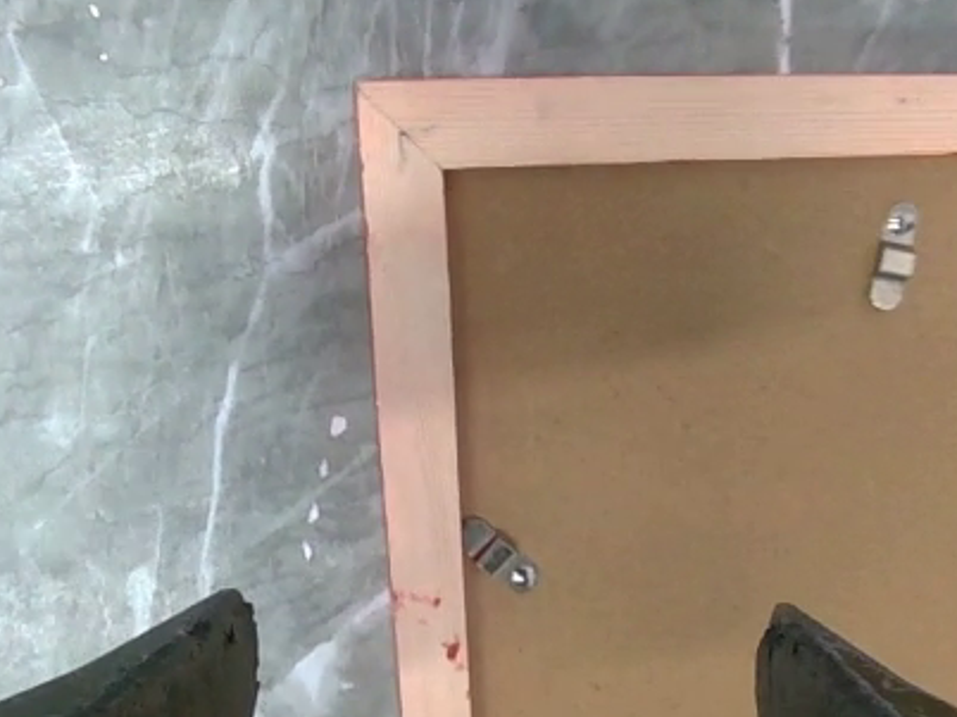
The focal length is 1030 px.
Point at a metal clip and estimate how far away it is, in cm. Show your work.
Pixel: (491, 551)
Edge pixels: (465, 532), (537, 583)
Span in the image = sqrt((537 - 465)^2 + (583 - 532)^2) = 88 px
Real span: about 2.0 cm
Depth = focal length * real span / span in the image = 1030 * 2.0 / 88 = 23.4 cm
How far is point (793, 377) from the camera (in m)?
0.229
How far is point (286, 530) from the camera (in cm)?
22.7
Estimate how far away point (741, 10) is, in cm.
21.1
